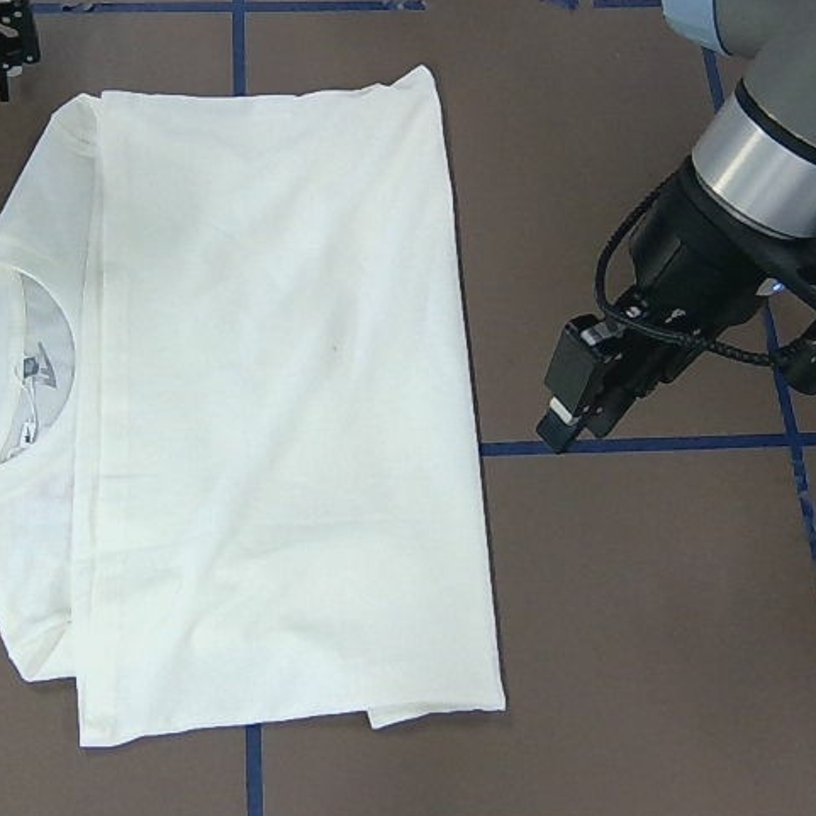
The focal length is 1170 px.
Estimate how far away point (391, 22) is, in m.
1.004
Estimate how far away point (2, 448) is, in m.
0.822
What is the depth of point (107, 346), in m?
0.861
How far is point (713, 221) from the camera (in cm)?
56.2
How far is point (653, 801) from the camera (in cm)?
75.1
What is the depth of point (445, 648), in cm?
76.9
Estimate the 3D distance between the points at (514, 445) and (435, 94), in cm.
29.2
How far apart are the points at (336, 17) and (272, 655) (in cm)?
53.3
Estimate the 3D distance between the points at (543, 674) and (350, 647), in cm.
13.2
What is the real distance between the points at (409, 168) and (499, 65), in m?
0.143
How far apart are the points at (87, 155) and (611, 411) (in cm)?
46.3
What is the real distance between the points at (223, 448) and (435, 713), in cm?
22.7
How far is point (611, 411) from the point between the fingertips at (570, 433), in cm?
2.7
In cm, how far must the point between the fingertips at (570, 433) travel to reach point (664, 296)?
13.2
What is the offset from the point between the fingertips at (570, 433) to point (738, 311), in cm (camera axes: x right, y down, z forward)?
6.2, -7.3, -10.6
